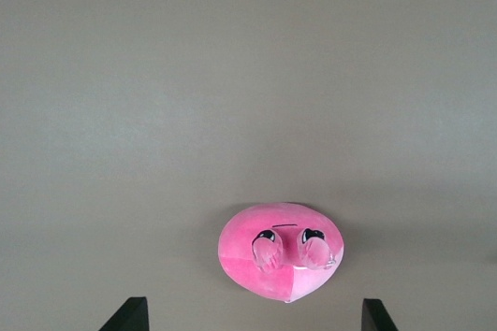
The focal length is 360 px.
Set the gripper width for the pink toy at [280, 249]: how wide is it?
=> 17 cm wide.
